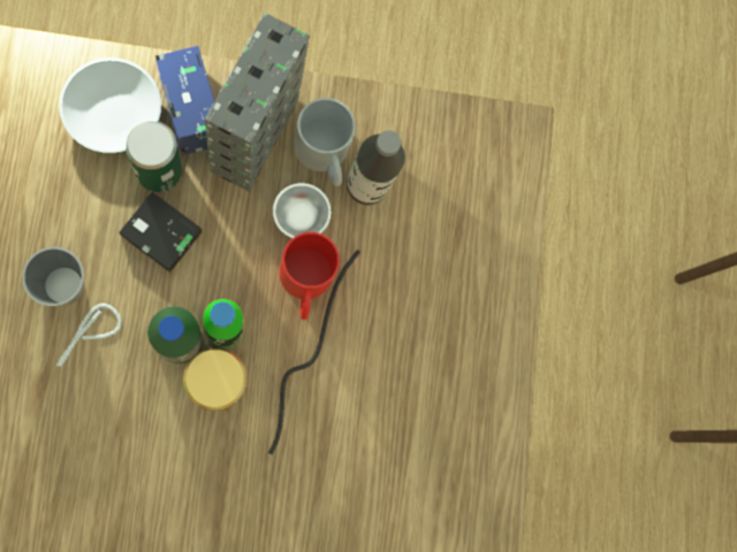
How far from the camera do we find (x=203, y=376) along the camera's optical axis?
1.208m

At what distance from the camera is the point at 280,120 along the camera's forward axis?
4.071ft

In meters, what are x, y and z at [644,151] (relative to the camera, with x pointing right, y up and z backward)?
(0.685, 0.311, -2.279)

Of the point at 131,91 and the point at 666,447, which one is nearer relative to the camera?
the point at 131,91

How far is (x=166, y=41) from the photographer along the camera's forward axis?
2.155 m

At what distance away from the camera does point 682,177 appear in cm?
228.0

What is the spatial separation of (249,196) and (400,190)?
221mm

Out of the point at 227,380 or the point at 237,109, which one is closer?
the point at 237,109

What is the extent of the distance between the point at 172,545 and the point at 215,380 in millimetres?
228

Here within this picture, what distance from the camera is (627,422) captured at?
215.0 centimetres

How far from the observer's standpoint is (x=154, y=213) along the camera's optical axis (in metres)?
1.245

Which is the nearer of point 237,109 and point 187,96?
point 237,109

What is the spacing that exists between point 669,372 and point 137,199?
1429 mm

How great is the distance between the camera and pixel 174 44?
2.157m

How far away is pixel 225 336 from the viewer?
3.743 feet

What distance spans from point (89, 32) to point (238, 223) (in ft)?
3.600

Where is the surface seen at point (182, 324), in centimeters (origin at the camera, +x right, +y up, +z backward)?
(-23.1, -6.1, -111.3)
